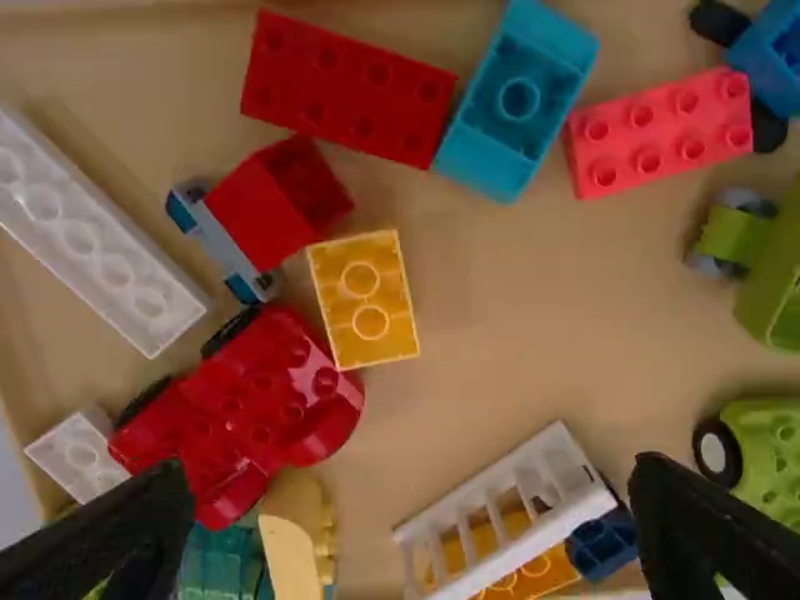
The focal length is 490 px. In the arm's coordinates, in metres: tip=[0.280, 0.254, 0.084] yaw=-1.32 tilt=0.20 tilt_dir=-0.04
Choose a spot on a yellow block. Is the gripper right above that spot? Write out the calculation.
Yellow block: at (364, 301)
Where the gripper would land: (397, 332)
Error right in the image ~ -0.013 m
Error up in the image ~ 0.011 m
Image right, in the arm's axes = (cos(yaw), sin(yaw)) = (cos(-1.32), sin(-1.32)) = (0.248, -0.969)
Image up, in the arm's axes = (-sin(yaw), cos(yaw)) = (0.969, 0.248)
Move = error right * image right + error up * image up = -0.013 * (0.248, -0.969) + 0.011 * (0.969, 0.248) = (0.007, 0.015) m
Goal = tip + move = (0.280, 0.254) + (0.007, 0.015) = (0.287, 0.269) m
Length of the move = sqrt(0.007**2 + 0.015**2) = 0.017 m
Lined up (within 0.02 m)? 0.017 < 0.02, so yes
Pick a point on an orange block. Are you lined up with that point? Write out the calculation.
Orange block: at (531, 574)
Where the gripper would land: (397, 332)
Error right in the image ~ 0.059 m
Error up in the image ~ -0.116 m
Image right, in the arm's axes = (cos(yaw), sin(yaw)) = (cos(-1.32), sin(-1.32)) = (0.248, -0.969)
Image up, in the arm's axes = (-sin(yaw), cos(yaw)) = (0.969, 0.248)
Move = error right * image right + error up * image up = 0.059 * (0.248, -0.969) + (-0.116) * (0.969, 0.248) = (-0.098, -0.086) m
Goal = tip + move = (0.280, 0.254) + (-0.098, -0.086) = (0.182, 0.168) m
Length of the move = sqrt((-0.098)**2 + (-0.086)**2) = 0.130 m
Lined up (within 0.02 m)? 0.130 >= 0.02, so no
